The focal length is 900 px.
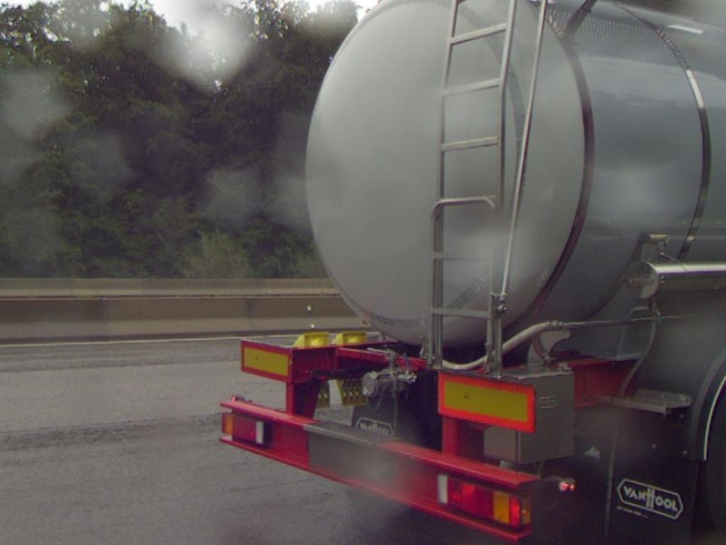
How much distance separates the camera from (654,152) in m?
4.82

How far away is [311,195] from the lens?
16.0 ft

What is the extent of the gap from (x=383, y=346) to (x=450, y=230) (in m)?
0.79

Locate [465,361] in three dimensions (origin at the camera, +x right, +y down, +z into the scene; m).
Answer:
(0.41, 0.36, 3.92)

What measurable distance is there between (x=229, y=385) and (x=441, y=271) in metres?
1.63

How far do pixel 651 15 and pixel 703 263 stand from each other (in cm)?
138

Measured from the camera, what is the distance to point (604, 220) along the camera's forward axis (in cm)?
471

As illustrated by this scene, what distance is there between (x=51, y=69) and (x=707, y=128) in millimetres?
67174

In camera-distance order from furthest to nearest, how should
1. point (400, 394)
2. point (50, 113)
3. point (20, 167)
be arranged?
1. point (20, 167)
2. point (50, 113)
3. point (400, 394)

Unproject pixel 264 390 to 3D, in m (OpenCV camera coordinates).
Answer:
(-0.60, 0.69, 5.41)

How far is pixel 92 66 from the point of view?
72585 mm

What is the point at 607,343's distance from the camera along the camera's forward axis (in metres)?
4.93

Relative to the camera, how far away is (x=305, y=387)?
5079 mm

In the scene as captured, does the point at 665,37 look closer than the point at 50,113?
Yes

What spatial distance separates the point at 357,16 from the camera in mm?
4830

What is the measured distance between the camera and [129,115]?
7245 cm

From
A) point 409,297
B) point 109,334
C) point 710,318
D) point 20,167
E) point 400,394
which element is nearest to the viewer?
point 400,394

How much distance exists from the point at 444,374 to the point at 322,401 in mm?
973

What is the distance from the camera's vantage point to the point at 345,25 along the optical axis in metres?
4.80

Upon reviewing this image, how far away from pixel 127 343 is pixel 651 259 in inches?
592

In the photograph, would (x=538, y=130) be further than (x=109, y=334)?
No

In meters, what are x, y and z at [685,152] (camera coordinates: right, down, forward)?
(1.67, -0.61, 5.06)

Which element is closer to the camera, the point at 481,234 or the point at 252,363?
the point at 481,234
